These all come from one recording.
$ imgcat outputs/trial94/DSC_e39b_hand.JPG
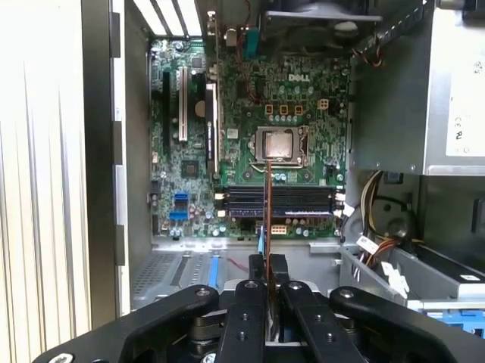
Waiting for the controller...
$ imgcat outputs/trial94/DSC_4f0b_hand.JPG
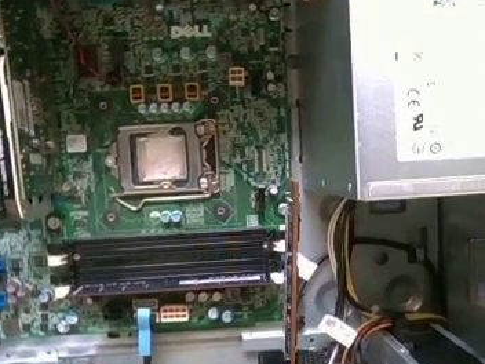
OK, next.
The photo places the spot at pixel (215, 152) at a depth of 14.7in.
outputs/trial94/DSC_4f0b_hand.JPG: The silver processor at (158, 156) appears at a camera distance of 14.5in.
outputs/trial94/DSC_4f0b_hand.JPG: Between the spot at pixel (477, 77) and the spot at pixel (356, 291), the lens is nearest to the spot at pixel (477, 77).
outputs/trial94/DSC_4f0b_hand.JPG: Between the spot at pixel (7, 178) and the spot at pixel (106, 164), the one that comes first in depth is the spot at pixel (7, 178).
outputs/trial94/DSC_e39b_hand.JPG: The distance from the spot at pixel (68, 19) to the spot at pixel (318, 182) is 14.5in.
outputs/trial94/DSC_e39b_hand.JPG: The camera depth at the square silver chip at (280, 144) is 14.6in.
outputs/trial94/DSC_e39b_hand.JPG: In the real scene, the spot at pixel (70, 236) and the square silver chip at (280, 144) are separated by 11.7in, point to point.
